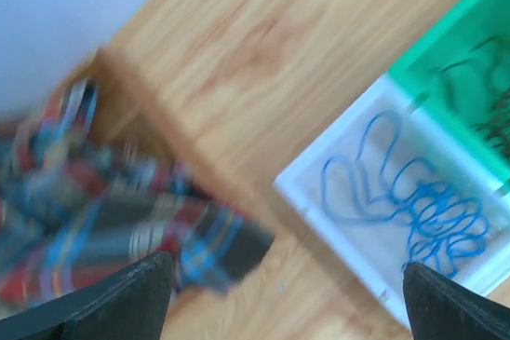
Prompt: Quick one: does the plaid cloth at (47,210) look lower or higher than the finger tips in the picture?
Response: Higher

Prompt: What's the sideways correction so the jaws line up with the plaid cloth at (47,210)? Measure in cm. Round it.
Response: Left 19 centimetres

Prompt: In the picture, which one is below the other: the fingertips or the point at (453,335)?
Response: The point at (453,335)

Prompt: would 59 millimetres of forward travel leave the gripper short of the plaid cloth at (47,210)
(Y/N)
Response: Y

